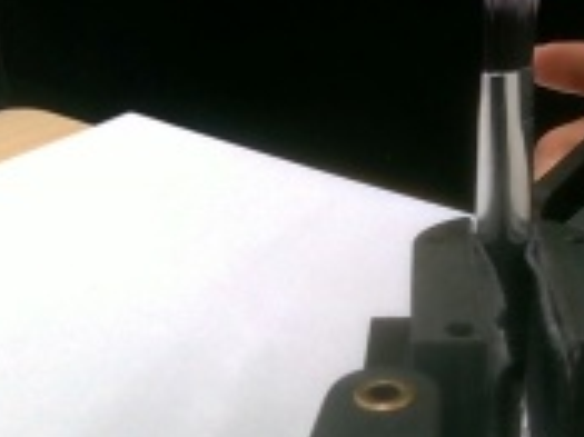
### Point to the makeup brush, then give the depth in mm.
508,88, 93 mm

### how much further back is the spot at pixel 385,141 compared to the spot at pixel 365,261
roughly 778 mm

